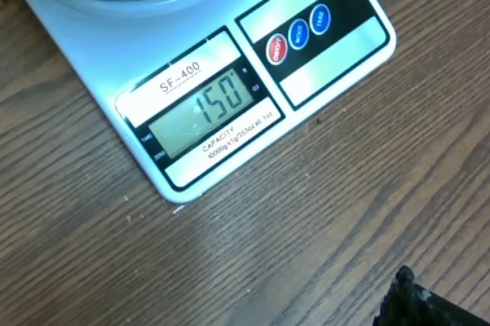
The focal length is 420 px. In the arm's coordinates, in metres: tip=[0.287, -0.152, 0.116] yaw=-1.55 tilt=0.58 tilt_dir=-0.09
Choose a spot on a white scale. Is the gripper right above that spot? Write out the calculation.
White scale: pixel (210, 65)
Where the gripper would land: (171, 244)
Offset right in the image ≈ 0.017 m
Offset up in the image ≈ 0.089 m
Image right, in the arm's axes = (cos(yaw), sin(yaw)) = (cos(-1.55), sin(-1.55)) = (0.021, -1.000)
Image up, in the arm's axes = (-sin(yaw), cos(yaw)) = (1.000, 0.021)
Move = offset right * image right + offset up * image up = 0.017 * (0.021, -1.000) + 0.089 * (1.000, 0.021) = (0.089, -0.015) m
Target = tip + move = (0.287, -0.152) + (0.089, -0.015) = (0.376, -0.167) m
Length of the move = sqrt(0.089^2 + (-0.015)^2) = 0.090 m
Lined up (within 0.02 m)? 0.090 >= 0.02, so no
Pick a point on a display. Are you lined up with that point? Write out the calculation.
Display: pixel (212, 105)
Where the gripper would land: (171, 244)
Offset right in the image ≈ 0.018 m
Offset up in the image ≈ 0.070 m
Image right, in the arm's axes = (cos(yaw), sin(yaw)) = (cos(-1.55), sin(-1.55)) = (0.021, -1.000)
Image up, in the arm's axes = (-sin(yaw), cos(yaw)) = (1.000, 0.021)
Move = offset right * image right + offset up * image up = 0.018 * (0.021, -1.000) + 0.070 * (1.000, 0.021) = (0.070, -0.017) m
Target = tip + move = (0.287, -0.152) + (0.070, -0.017) = (0.357, -0.169) m
Length of the move = sqrt(0.070^2 + (-0.017)^2) = 0.072 m
Lined up (within 0.02 m)? 0.072 >= 0.02, so no
